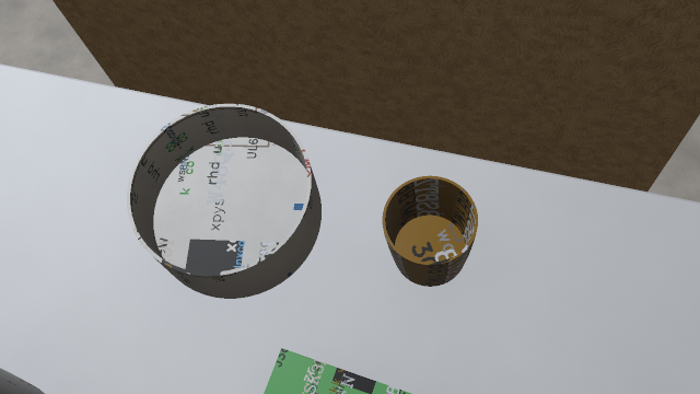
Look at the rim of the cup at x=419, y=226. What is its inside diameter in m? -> 0.04m
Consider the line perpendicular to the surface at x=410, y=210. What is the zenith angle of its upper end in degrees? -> 85°
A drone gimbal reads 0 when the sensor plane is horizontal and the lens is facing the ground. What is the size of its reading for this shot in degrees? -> 23°
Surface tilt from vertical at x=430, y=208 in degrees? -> 5°
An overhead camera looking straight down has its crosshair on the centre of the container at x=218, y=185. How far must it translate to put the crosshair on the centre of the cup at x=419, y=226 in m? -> 0.11m
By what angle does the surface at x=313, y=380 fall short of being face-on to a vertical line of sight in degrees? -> 0°
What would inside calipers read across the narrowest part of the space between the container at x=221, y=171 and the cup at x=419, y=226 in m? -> 0.04m
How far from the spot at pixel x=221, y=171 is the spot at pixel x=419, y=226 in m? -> 0.12m
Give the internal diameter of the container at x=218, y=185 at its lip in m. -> 0.09m
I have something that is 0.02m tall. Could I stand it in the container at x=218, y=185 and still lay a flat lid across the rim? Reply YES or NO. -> YES
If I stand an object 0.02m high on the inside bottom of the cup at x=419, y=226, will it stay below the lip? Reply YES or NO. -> YES
